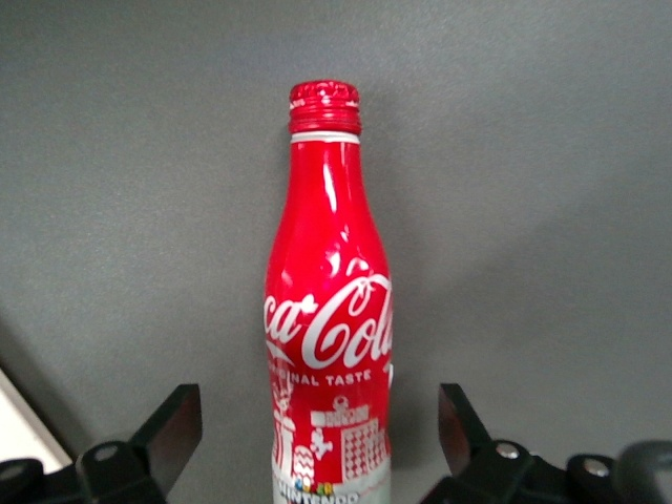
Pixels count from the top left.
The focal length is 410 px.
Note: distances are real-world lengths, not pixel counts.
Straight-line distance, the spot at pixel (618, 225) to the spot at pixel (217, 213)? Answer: 188 millimetres
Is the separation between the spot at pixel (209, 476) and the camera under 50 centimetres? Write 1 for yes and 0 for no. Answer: 1
